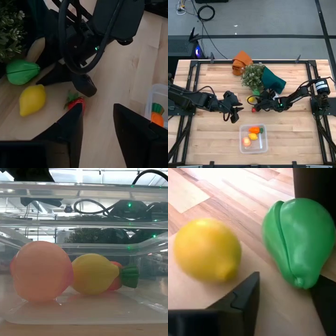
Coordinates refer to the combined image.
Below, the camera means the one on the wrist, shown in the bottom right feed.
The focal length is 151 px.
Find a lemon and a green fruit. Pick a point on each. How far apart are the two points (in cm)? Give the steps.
Lemon: at (207, 250), depth ≈ 9.2 cm
Green fruit: at (298, 242), depth ≈ 8.4 cm
Gap across the image ≈ 5.4 cm
Depth gap = 9.2 − 8.4 = 0.8 cm
Straight-line distance = √(gap across the image² + depth gap²) = √(5.4² + 0.8²) = 5.5 cm
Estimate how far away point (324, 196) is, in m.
0.113
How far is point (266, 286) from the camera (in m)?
0.113
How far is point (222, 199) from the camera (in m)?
0.185
